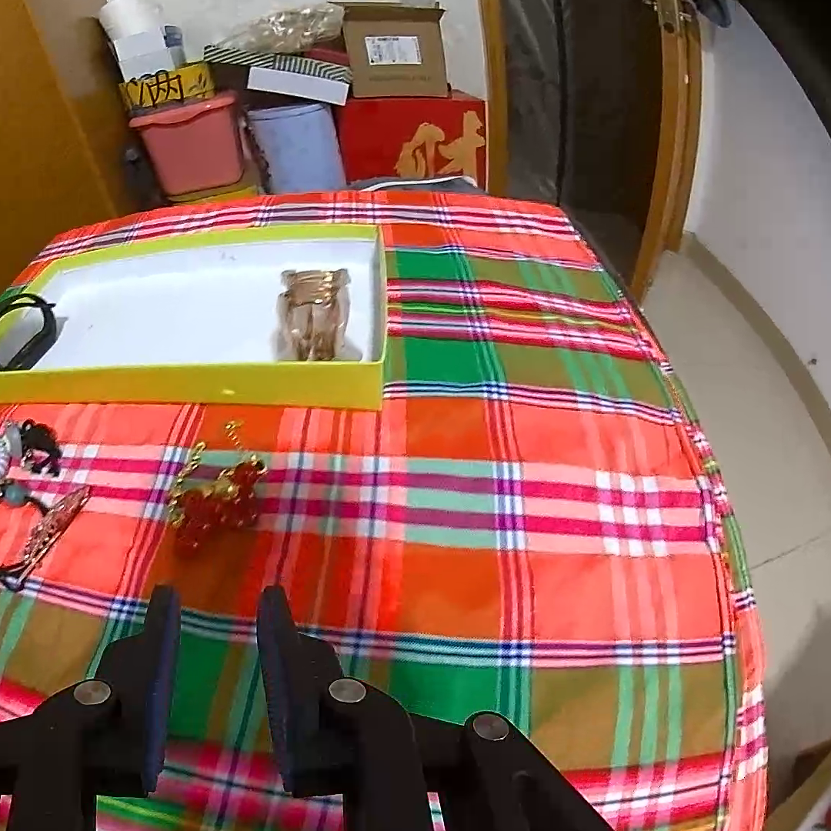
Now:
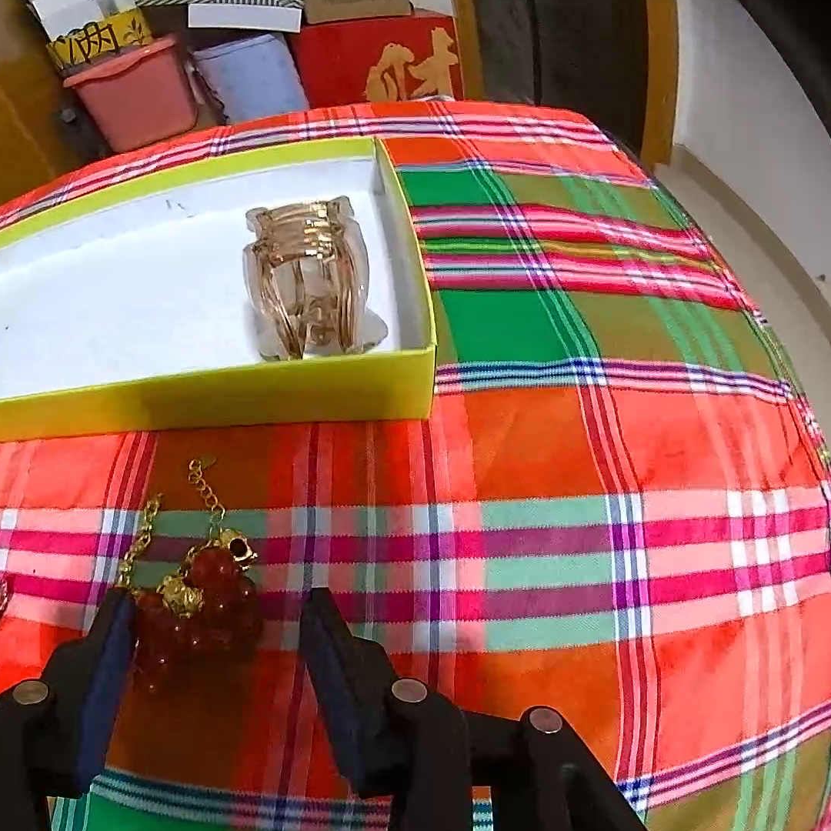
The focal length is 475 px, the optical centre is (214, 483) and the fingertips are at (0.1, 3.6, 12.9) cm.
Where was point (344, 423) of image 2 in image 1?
[328, 408]
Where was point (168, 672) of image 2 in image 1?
[206, 533]
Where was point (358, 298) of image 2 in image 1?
[339, 331]
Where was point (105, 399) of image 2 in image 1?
[171, 375]
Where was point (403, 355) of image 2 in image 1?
[361, 364]
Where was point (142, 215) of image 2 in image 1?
[201, 260]
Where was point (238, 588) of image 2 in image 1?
[251, 494]
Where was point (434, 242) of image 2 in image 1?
[406, 304]
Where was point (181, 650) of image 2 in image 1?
[215, 520]
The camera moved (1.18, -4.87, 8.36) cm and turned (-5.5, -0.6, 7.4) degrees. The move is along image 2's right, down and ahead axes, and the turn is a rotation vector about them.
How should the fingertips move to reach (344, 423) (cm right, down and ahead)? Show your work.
Match in image 1: (328, 408)
Lens distortion: small
Corrected for the turn = (328, 408) rotated by (5.5, 0.6, -7.4) degrees = (322, 345)
Shift in y = 345 − 423 = -78 px
Pixels from centre = 345 − 483 = -138 px
Depth = (focal length × move down − pixels from centre × move ahead) / shift = (475 × (-4.87) − (-138) × 8.36) / (-78) = (-2313.25 − (-1153.68)) / (-78) = -1159.57 / (-78) = 14.9 cm
Right of the camera = (x − centre x) × depth / focal length = (344 − 214) × 14.9 / 475 = 4.1 cm
Down from the camera = (y − centre y) × depth / focal length = (423 − 483) × 14.9 / 475 = -1.9 cm
From the fingertips = (right, down, depth) − fingertips = (4.1, -1.9, 14.9) − (0.1, 3.6, 12.9) = (4.0, -5.5, 2.0) cm
Would closing now pinch that exact spot? no
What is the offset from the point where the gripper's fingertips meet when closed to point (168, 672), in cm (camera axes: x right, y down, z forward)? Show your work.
Match in image 1: (206, 533)
Lens distortion: small
Corrected for the turn = (206, 533) rotated by (5.5, 0.6, -7.4) degrees = (215, 488)
Shift in y = 488 − 672 = -184 px
Pixels from centre = 488 − 483 = 5 px
Depth = (focal length × move down − pixels from centre × move ahead) / shift = (475 × (-4.87) − 5 × 8.36) / (-184) = (-2313.25 − 41.8) / (-184) = -2355.05 / (-184) = 12.8 cm
Right of the camera ≈ -1.3 cm
Down from the camera ≈ 5.4 cm
From the fingertips = (right, down, depth) − fingertips = (-1.3, 5.4, 12.8) − (0.1, 3.6, 12.9) = (-1.4, 1.8, -0.1) cm
Would closing now pinch that exact spot? maybe
